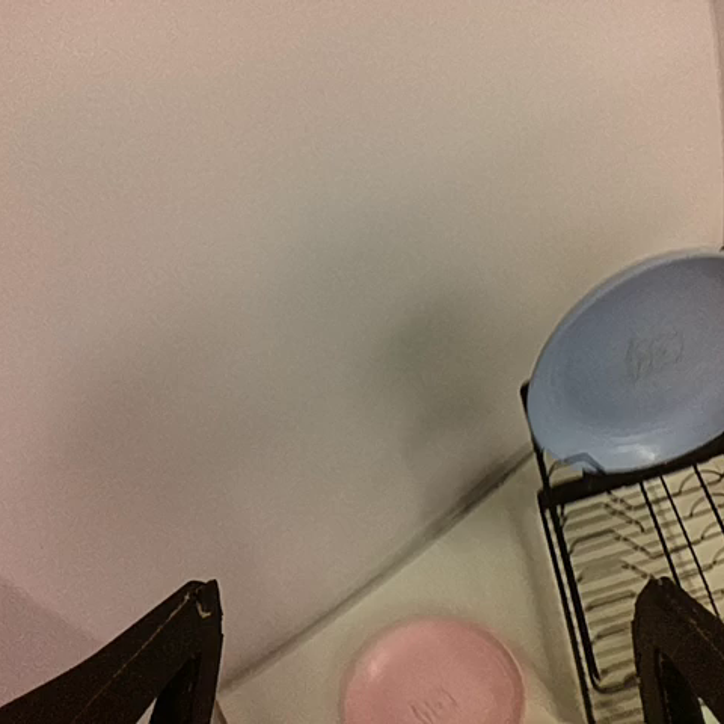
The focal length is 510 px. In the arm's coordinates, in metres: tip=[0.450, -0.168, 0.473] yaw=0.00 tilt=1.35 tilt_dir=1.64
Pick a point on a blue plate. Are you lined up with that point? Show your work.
Blue plate: pixel (659, 358)
Spot straight below the gripper: below the picture
Offset right in the picture: about 0.122 m
Offset up in the picture: about 0.220 m
Picture right, in the arm's axes = (cos(yaw), sin(yaw)) = (cos(0.00), sin(0.00)) = (1.000, 0.000)
Picture up, in the arm's axes = (-sin(yaw), cos(yaw)) = (0.000, 1.000)
Move = offset right * picture right + offset up * picture up = 0.122 * (1.000, 0.000) + 0.220 * (0.000, 1.000) = (0.122, 0.220) m
New position = tip + move = (0.450, -0.168) + (0.122, 0.220) = (0.572, 0.052) m
Distance to move = sqrt(0.122^2 + 0.220^2) = 0.252 m
Lined up (within 0.02 m)? 0.252 >= 0.02, so no
